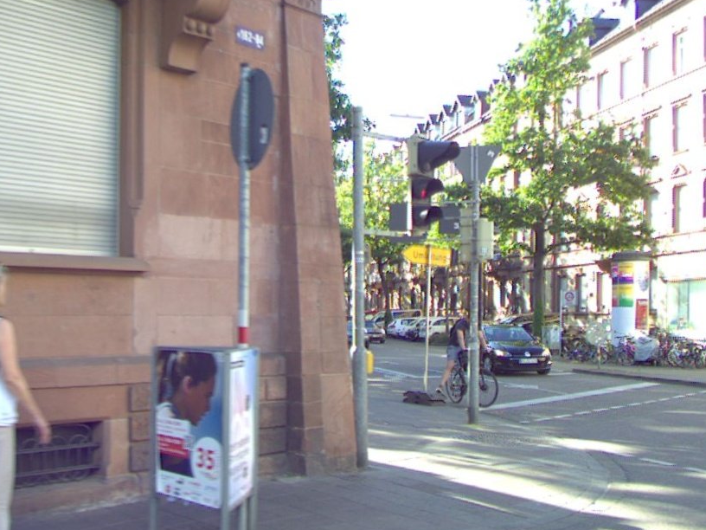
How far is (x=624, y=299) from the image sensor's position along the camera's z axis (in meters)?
37.1

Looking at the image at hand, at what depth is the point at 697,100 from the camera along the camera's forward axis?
43854mm

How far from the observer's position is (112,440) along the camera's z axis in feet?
21.4

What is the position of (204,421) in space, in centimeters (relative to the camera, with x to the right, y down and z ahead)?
(-85, 86, 482)

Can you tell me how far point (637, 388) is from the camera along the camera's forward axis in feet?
64.1

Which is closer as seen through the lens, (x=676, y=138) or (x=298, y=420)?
(x=298, y=420)

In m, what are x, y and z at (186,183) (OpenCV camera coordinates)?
(-1.43, -0.67, 7.27)

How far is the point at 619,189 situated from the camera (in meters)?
42.4

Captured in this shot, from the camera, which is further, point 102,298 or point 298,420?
point 298,420

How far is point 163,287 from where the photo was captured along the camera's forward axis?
7.05m

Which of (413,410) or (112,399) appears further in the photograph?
(413,410)

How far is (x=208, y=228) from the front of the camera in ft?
24.4

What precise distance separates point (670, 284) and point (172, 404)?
43.2 m

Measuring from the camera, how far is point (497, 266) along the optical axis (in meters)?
64.5

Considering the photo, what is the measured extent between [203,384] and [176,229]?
8.52 ft

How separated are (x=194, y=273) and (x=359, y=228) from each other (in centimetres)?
198

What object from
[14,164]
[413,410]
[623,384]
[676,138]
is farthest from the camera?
[676,138]

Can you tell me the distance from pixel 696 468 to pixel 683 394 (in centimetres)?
933

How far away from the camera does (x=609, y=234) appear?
1595 inches

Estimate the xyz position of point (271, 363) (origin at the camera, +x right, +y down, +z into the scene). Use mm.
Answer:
(-762, 871, 7842)

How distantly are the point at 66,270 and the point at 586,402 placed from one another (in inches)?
491

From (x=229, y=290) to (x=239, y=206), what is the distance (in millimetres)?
745

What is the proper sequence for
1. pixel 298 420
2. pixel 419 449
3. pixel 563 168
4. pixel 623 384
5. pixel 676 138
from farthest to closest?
1. pixel 676 138
2. pixel 563 168
3. pixel 623 384
4. pixel 419 449
5. pixel 298 420
